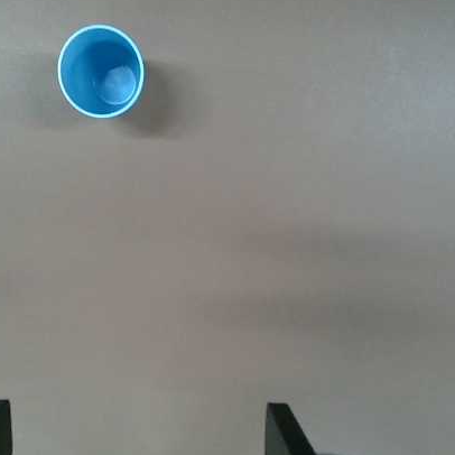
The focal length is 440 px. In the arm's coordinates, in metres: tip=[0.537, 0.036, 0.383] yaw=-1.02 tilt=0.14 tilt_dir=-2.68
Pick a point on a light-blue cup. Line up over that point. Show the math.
Light-blue cup: at (99, 58)
Spot straight below the gripper: (162, 221)
Error right in the picture ~ -0.065 m
Error up in the picture ~ 0.185 m
Picture right, in the arm's axes = (cos(yaw), sin(yaw)) = (cos(-1.02), sin(-1.02)) = (0.523, -0.852)
Picture up, in the arm's axes = (-sin(yaw), cos(yaw)) = (0.852, 0.523)
Move = error right * picture right + error up * picture up = -0.065 * (0.523, -0.852) + 0.185 * (0.852, 0.523) = (0.124, 0.152) m
Target = tip + move = (0.537, 0.036) + (0.124, 0.152) = (0.661, 0.188) m
Distance to move = sqrt(0.124**2 + 0.152**2) = 0.196 m
Lined up before moving (within 0.02 m)? 0.196 >= 0.02, so no
